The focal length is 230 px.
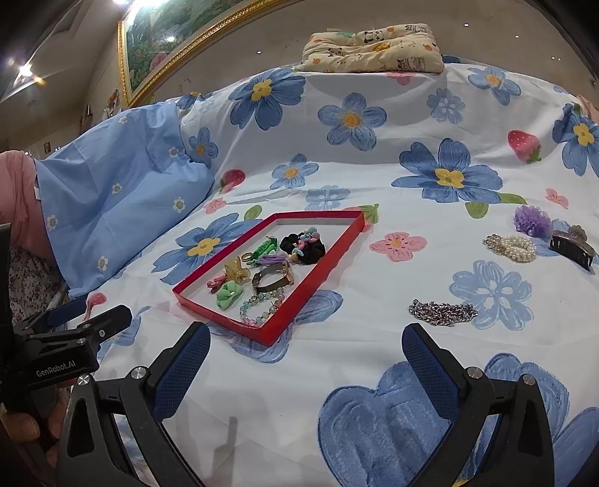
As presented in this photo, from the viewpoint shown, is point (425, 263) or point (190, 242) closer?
point (425, 263)

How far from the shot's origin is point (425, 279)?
247 mm

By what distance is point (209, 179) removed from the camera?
30.13 inches

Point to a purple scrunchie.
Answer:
[531,221]

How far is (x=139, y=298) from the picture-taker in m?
0.35

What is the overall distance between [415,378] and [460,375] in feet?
0.30

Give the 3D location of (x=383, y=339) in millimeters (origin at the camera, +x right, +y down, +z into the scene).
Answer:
(70, 73, 187)

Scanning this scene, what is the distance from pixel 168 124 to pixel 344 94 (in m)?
0.73

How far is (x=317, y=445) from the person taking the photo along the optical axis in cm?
11.5

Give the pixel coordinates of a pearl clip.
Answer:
(511,247)

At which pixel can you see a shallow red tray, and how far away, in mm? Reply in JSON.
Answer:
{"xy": [318, 273], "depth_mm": 287}

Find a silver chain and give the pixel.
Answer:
(442, 312)

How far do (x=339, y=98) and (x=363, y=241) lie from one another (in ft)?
1.44

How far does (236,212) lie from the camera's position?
2.030ft

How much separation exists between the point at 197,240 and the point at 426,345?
0.57 m

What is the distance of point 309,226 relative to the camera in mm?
472

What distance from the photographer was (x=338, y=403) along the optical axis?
13.9 cm

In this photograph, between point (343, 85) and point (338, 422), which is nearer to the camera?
point (338, 422)

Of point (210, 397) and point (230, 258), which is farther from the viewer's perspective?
point (230, 258)

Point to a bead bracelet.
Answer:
(260,308)

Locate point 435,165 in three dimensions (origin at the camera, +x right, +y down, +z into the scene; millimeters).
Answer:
(339, -238, 495)

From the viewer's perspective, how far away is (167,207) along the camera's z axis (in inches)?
25.10
